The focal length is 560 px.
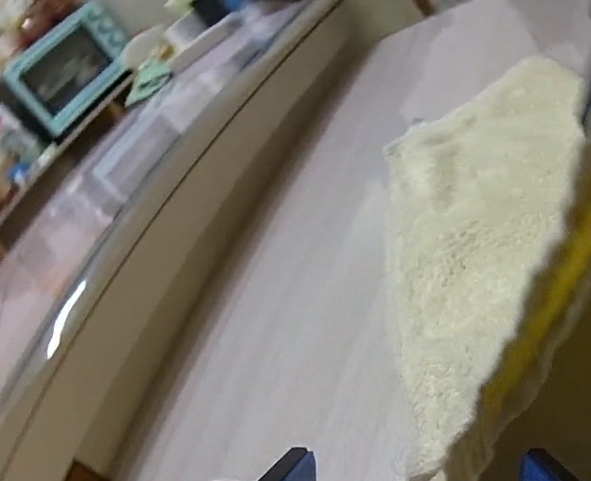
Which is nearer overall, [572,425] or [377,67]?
[572,425]

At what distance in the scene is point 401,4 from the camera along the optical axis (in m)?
0.83

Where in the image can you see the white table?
[294, 309]

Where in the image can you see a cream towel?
(473, 249)

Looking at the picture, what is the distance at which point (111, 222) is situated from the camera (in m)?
0.42

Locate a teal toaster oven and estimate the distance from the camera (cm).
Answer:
(66,66), 171.1 cm

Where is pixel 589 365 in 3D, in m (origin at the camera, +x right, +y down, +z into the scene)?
(0.103, 0.043, 0.174)

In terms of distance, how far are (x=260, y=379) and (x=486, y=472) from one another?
0.16 metres

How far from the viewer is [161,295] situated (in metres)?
0.42

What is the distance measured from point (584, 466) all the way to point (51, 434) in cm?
32.0

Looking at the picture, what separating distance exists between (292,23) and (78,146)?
4.470 ft

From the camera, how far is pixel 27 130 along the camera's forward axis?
5.367 ft

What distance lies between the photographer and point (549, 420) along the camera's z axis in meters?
0.17

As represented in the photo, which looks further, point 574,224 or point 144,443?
point 144,443

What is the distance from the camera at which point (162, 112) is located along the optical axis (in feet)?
2.34

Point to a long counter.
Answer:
[129, 182]

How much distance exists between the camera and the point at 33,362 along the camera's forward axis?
13.17 inches

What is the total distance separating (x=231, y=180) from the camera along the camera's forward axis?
49.8cm

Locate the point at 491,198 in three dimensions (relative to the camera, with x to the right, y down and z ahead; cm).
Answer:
(8.9, -2.1, 24.5)

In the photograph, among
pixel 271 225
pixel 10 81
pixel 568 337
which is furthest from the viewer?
pixel 10 81

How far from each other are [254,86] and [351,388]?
36.4 centimetres
